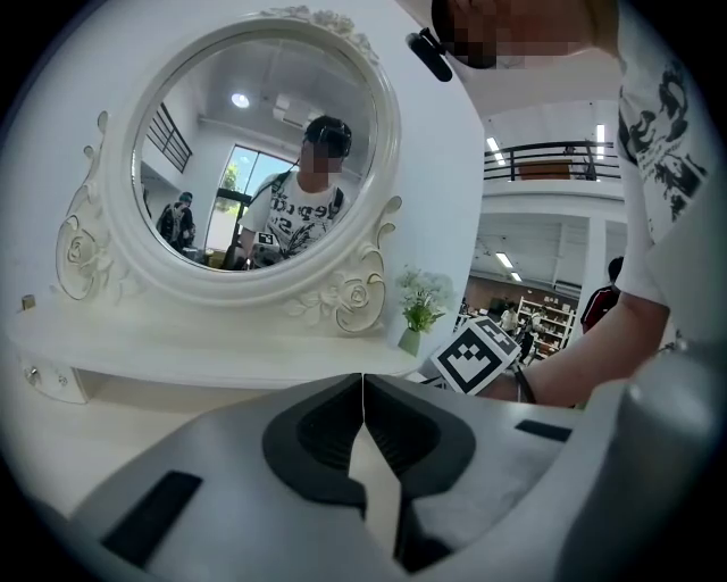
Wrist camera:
(1) How much distance separates the camera from point <353, 135>?
Solution: It's roughly 29.0 cm from the lens.
(2) How much distance separates the camera from point <465, 246>?
Solution: It's roughly 67.2 cm from the lens.
(3) How much distance separates the camera from point <441, 402>?
Solution: It's roughly 6.7 cm from the lens.
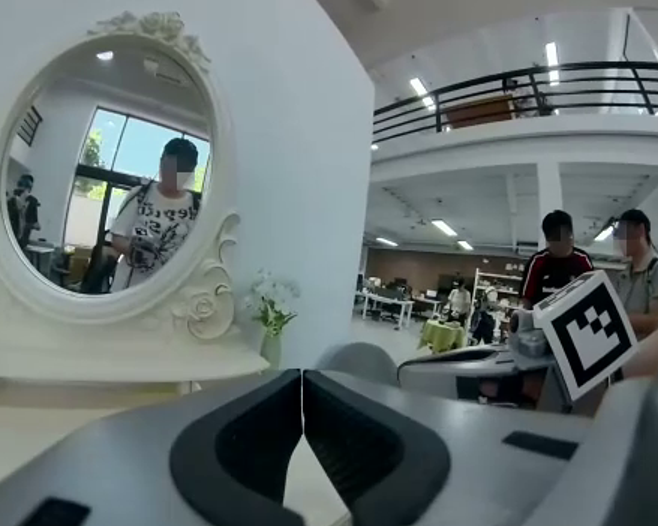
(4) How much distance separates the camera from point <141, 333>?
Solution: It's roughly 37.3 cm from the lens.
(5) How much distance separates the camera from point <403, 74>?
Solution: It's roughly 366.8 cm from the lens.
(6) How much distance separates the camera from point <300, 110>?
Solution: It's roughly 65.4 cm from the lens.
